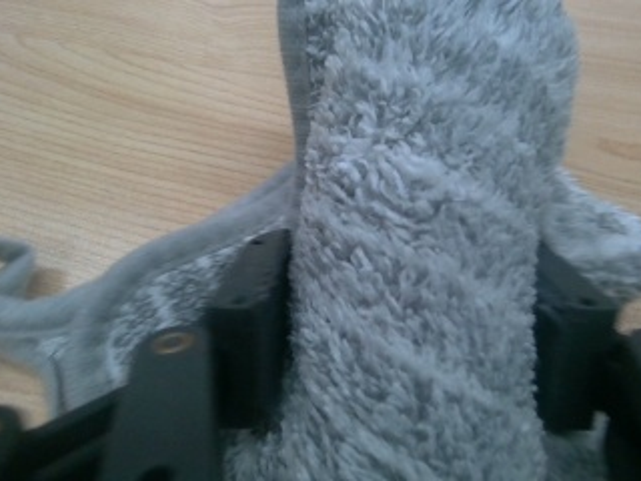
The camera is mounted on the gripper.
> Is the spot at <305, 221> located more distant from the camera compared to the spot at <155, 63>?
no
> Give the 3D distance separating the spot at <305, 221> and the spot at <155, 63>. A rough figure will do.
12cm
> How far off is the spot at <145, 423> from whoever took this picture? A rough figure will do.
5cm
> Camera-to-spot at <291, 379> range? A rough figure will do.
7cm
> The spot at <609, 111> — depth? A rough figure will do.
15cm
> Is it more than 6cm from the camera to the spot at <123, 333>?
yes
> How far does the spot at <609, 111> sit from the spot at <145, 423>? A rough figure will do.
17cm
> Work out how far the spot at <123, 333> is from the spot at <315, 205>. A rough figure will do.
5cm
